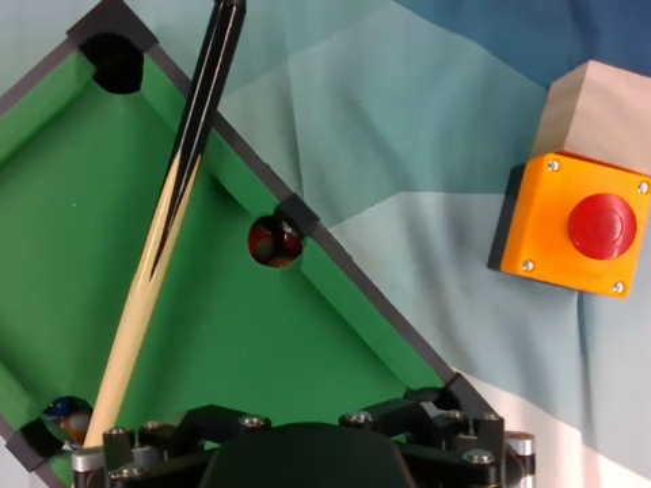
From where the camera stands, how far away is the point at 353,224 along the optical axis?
0.444 m

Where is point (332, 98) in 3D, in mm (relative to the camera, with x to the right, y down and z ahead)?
(5, -105, 443)

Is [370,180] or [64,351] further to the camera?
[370,180]

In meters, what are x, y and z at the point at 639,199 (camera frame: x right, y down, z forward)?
(0.196, -0.027, 0.390)

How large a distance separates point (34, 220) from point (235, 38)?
0.553 feet

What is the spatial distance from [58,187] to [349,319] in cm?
19.9

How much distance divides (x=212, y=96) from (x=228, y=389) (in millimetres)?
185

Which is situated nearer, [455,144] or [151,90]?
[151,90]

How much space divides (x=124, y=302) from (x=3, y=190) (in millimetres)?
102

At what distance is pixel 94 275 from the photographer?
0.385 meters

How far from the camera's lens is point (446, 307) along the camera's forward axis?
0.447 meters

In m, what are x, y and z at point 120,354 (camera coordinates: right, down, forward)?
(-0.122, 0.066, 0.360)

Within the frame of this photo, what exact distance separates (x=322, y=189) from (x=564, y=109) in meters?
0.170

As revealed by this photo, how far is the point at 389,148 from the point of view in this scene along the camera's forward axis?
0.445 metres

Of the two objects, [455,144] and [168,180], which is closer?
[168,180]

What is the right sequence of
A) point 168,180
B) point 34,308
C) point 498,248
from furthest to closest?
point 498,248
point 34,308
point 168,180

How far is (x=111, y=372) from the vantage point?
36.1cm

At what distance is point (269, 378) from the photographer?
15.58 inches

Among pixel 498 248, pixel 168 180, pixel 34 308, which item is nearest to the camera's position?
pixel 168 180

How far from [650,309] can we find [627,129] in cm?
14.3

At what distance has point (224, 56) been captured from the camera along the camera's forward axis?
1.161 feet

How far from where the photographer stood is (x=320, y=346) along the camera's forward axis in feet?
1.295

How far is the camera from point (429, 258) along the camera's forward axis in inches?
17.58
